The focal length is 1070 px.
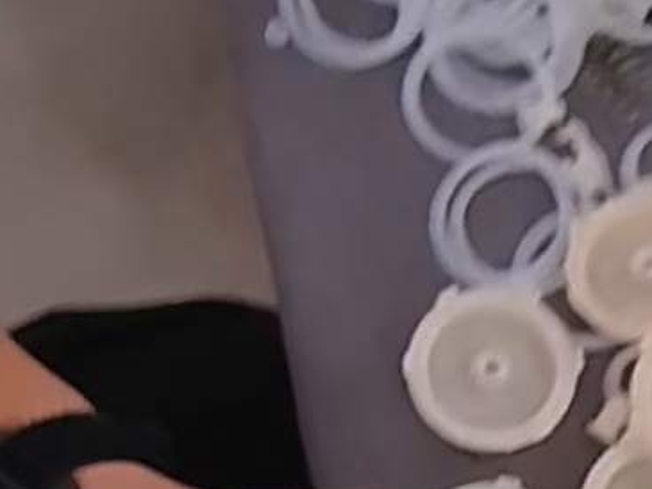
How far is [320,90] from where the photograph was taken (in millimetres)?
415

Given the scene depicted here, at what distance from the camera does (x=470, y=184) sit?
15.30 inches

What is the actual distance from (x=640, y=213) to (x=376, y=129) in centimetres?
10.4

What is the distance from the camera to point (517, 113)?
1.311ft

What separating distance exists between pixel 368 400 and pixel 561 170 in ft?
0.354

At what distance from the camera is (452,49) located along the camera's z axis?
0.403 meters

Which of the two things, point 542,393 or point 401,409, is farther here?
point 401,409

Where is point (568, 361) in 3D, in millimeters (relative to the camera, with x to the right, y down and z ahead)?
(80, 38, 347)

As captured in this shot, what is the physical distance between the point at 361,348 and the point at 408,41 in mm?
116

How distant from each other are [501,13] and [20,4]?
107.8 cm

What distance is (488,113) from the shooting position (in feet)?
1.318

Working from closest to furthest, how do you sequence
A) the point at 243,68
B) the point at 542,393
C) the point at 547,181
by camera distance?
the point at 542,393 → the point at 547,181 → the point at 243,68

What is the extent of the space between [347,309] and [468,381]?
0.213ft

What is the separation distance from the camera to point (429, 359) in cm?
35.5

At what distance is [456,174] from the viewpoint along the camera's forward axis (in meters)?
0.390

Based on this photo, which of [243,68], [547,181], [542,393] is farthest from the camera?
[243,68]

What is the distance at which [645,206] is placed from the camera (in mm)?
360

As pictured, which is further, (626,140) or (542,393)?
(626,140)

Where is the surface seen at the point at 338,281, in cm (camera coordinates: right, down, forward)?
(0.5, 1.4, 40.0)

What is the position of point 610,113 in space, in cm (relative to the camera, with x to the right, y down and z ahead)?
(10.5, -4.8, 39.5)

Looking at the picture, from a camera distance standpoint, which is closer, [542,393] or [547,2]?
[542,393]

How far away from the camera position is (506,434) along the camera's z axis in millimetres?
337

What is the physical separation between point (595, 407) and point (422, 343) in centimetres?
6.1
